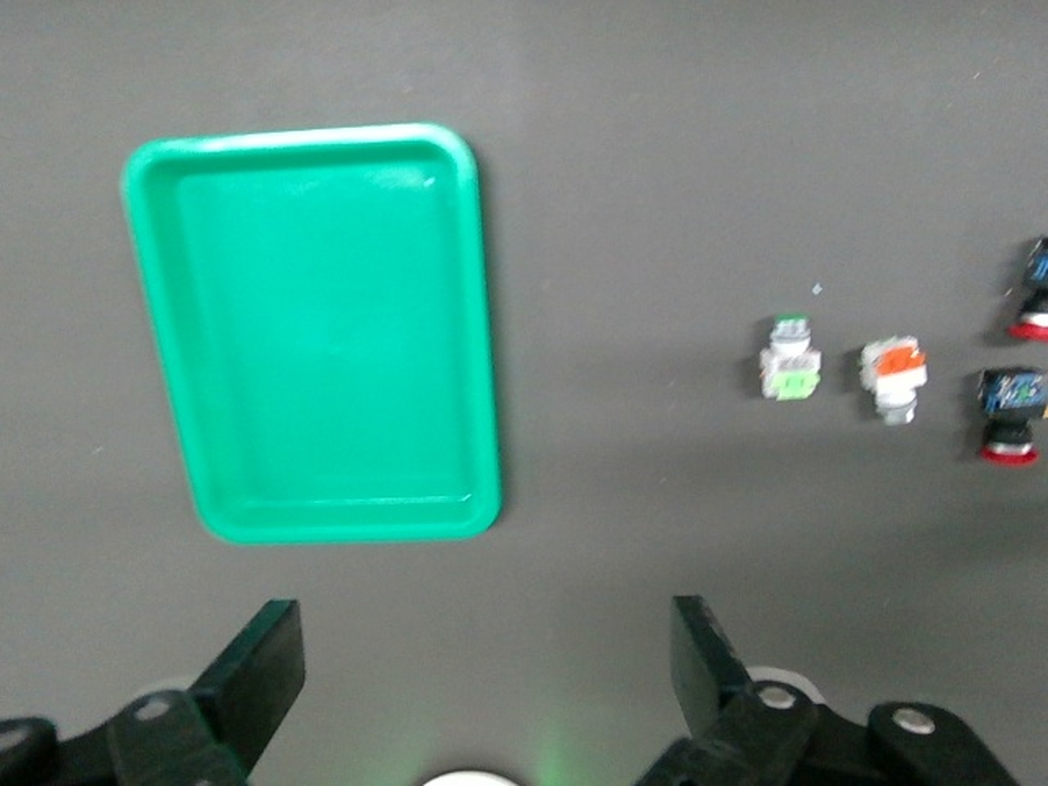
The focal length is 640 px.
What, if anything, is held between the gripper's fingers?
Nothing
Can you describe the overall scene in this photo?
A shallow green tray lies on a plain grey surface, with four small objects off to the right. Two of those are mostly white, with green or orange patches, and two are dark with red ends. Black gripper fingers reach in from the bottom edge.
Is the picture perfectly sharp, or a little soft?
A little soft
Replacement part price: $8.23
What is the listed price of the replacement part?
$8.23
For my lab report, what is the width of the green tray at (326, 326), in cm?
27.4
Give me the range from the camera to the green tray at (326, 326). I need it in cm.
52.7
